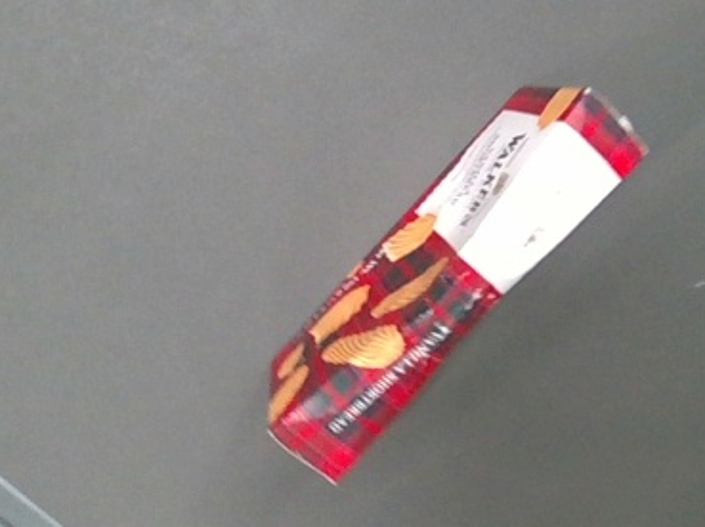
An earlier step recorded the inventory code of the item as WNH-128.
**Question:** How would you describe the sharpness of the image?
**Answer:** Somewhat blurry

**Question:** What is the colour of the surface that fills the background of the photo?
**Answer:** Grey

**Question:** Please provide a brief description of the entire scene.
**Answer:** A Walkers vanilla shortbread box lies diagonally on a plain grey surface. Its packaging combines a red tartan pattern, a white section and pictures of golden biscuits. The surrounding area is otherwise almost empty.

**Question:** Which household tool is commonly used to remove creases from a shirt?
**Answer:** A clothes iron

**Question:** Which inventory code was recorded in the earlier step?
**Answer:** The recorded inventory code was WNH-128.

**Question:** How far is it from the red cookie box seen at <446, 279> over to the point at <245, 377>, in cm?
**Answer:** Approximately 16.4 centimetres

